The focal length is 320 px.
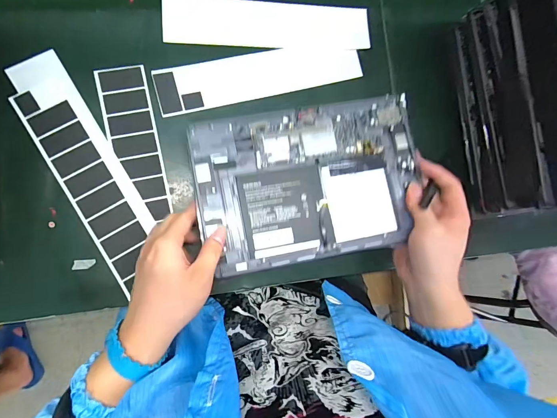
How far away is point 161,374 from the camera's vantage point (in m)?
0.26

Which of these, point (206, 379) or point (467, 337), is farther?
point (467, 337)

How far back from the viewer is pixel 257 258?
1.123ft

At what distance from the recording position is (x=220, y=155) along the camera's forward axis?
346 millimetres

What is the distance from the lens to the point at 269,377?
266 mm

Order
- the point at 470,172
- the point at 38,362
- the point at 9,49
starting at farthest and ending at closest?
the point at 38,362, the point at 470,172, the point at 9,49

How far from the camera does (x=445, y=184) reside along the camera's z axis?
1.221 feet

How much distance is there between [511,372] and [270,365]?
0.902ft

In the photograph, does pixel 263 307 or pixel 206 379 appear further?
pixel 263 307

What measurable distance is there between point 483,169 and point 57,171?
52.1 centimetres

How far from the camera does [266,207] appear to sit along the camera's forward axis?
1.147 feet

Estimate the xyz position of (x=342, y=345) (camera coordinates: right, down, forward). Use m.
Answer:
(0.054, 0.119, 0.287)

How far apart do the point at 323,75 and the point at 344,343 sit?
0.32 metres

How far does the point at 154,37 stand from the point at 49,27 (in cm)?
11.9

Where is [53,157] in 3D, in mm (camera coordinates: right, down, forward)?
(-257, -59, 341)

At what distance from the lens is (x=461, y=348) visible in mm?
370

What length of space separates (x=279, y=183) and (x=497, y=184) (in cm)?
27.9

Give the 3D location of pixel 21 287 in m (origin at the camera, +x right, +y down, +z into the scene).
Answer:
(-0.287, 0.087, 0.328)

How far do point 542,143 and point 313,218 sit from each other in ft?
0.81

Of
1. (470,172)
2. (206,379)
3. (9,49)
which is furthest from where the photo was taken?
(470,172)

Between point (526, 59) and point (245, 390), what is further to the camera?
point (526, 59)

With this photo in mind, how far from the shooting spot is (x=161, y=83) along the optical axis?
1.233 ft

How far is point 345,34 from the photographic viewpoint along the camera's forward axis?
0.43 m
